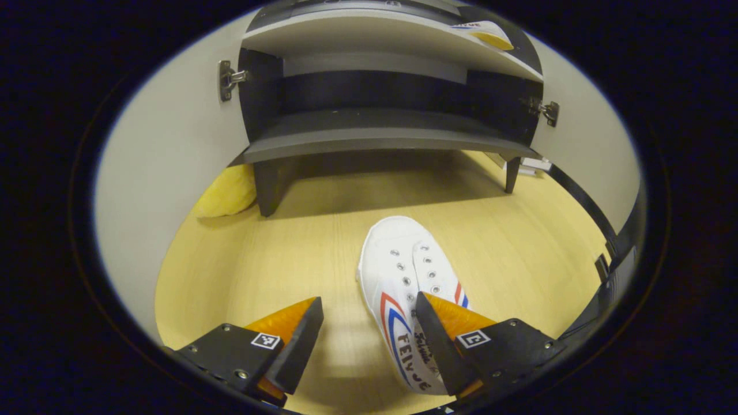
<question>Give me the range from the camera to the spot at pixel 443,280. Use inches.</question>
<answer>Its depth is about 5.4 inches.</answer>
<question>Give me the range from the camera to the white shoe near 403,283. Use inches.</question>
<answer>Approximately 5.4 inches.</answer>
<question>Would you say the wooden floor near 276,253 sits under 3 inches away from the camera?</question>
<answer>No</answer>
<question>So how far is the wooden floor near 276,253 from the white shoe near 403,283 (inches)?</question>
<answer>The distance is about 5.6 inches.</answer>
